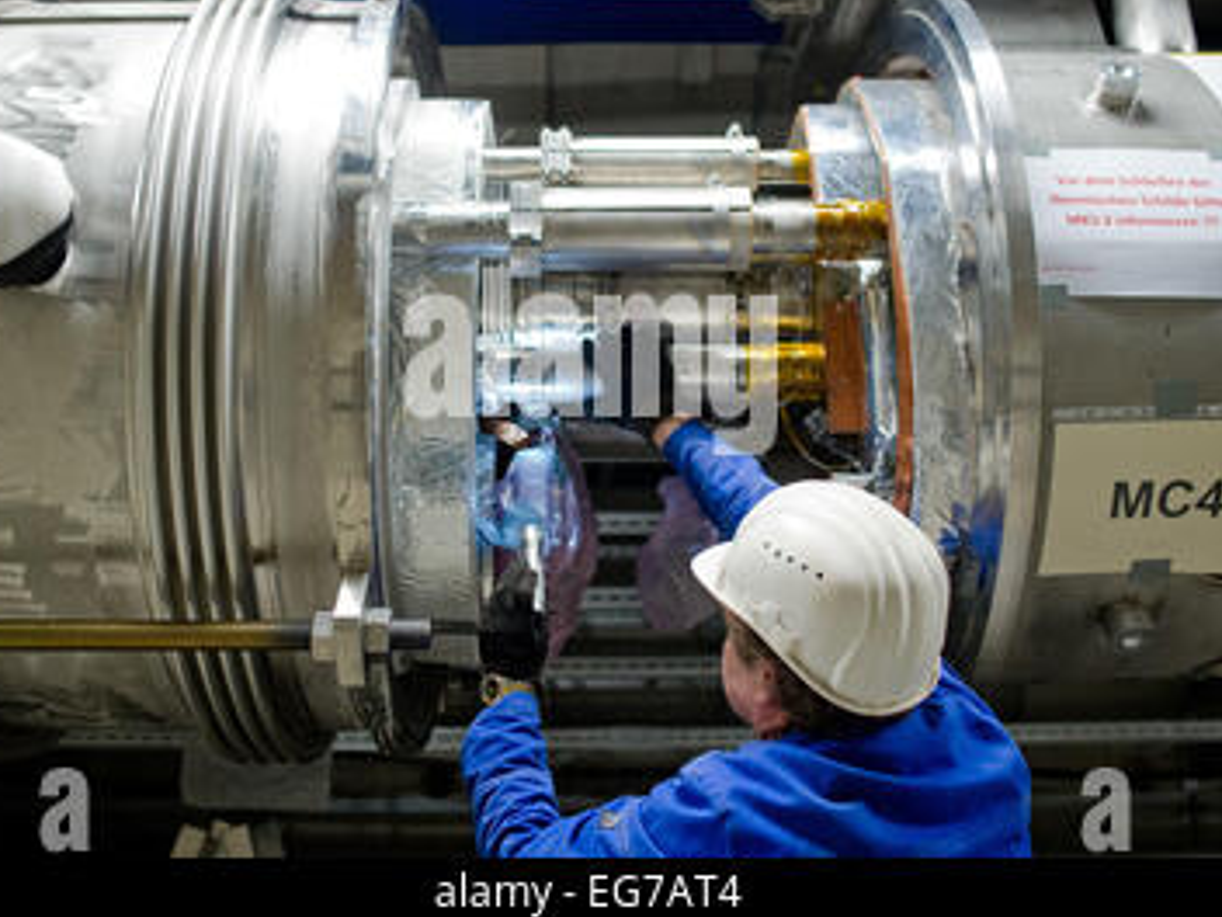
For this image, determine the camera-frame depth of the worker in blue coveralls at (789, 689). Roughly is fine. 145 centimetres
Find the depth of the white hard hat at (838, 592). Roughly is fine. 141 centimetres
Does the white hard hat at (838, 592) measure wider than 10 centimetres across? Yep
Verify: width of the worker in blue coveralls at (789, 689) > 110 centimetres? Nope
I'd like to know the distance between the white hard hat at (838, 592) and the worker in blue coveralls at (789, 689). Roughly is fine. 13 centimetres
